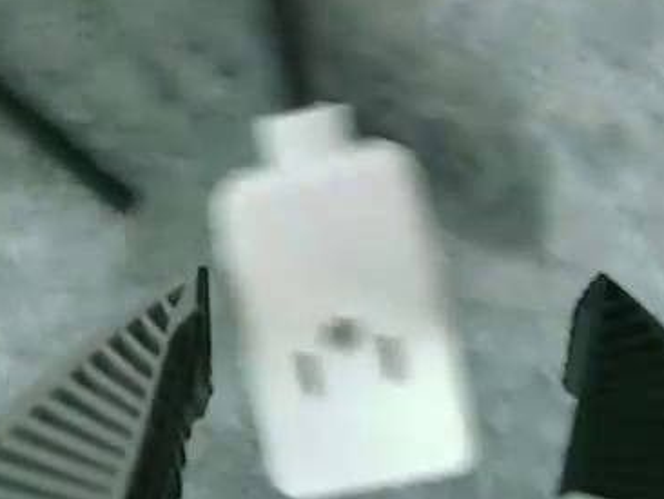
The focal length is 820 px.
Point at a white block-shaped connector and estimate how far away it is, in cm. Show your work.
Position in the image: (325, 233)
Edge pixels: (296, 113), (384, 487)
Size in pixels = sqrt((384 - 296)^2 + (487 - 113)^2) = 384 px
Actual size: about 5.8 cm
Distance = focal length * actual size / size in pixels = 820 * 5.8 / 384 = 12.4 cm
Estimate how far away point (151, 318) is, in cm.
11.2
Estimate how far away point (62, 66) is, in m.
0.134
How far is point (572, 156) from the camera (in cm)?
13.3
